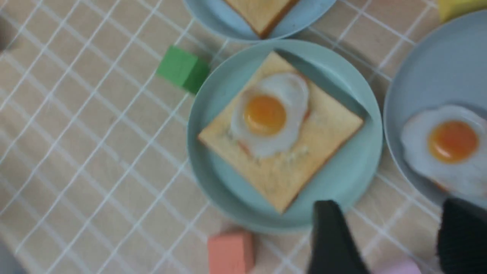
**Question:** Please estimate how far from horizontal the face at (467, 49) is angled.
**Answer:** ~11 degrees.

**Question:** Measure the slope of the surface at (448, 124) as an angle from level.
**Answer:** ~18 degrees.

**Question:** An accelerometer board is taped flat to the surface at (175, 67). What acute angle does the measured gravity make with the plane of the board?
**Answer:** ~89 degrees.

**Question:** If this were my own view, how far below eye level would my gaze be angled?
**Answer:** ~73 degrees.

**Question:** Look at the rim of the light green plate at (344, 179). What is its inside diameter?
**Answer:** ~7.0 inches.

